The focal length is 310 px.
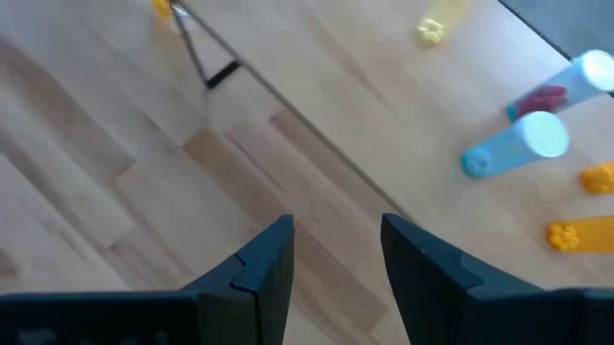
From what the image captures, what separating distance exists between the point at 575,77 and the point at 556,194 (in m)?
0.09

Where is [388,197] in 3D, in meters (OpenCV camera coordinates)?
(0.052, 0.017, 0.212)

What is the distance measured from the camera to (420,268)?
7.6 cm

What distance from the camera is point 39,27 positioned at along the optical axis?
1.174ft

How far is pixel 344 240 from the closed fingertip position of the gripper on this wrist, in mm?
248

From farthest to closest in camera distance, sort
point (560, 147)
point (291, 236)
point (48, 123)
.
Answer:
point (48, 123) > point (560, 147) > point (291, 236)

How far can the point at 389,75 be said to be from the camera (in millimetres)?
233

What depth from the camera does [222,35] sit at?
0.731 ft

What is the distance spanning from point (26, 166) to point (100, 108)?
93 millimetres

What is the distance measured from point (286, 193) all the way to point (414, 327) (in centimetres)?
27.9

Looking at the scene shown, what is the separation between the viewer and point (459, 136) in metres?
0.23

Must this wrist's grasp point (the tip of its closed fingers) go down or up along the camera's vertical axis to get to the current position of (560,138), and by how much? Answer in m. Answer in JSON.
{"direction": "up", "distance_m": 0.037}

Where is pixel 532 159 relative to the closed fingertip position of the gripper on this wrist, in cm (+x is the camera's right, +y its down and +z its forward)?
(11.0, -2.6, 5.9)

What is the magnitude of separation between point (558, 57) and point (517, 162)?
0.14 meters

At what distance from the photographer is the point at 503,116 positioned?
23.6 centimetres

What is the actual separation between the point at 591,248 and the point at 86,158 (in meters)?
0.45

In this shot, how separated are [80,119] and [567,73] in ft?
1.45

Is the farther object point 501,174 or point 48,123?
point 48,123

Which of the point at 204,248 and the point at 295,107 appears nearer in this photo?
the point at 295,107

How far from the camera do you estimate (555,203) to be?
22.3cm

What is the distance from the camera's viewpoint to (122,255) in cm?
31.5

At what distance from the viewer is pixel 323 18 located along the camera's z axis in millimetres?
238

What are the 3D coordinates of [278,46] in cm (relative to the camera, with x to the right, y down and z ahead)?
(-2.5, -9.3, 22.7)

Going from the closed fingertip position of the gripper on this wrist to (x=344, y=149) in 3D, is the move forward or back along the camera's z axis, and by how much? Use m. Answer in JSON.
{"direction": "forward", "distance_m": 0.106}

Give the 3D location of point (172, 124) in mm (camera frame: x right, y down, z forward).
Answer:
(-160, -56, 353)

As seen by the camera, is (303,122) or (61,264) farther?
(61,264)

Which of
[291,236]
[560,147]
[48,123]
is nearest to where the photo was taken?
[291,236]
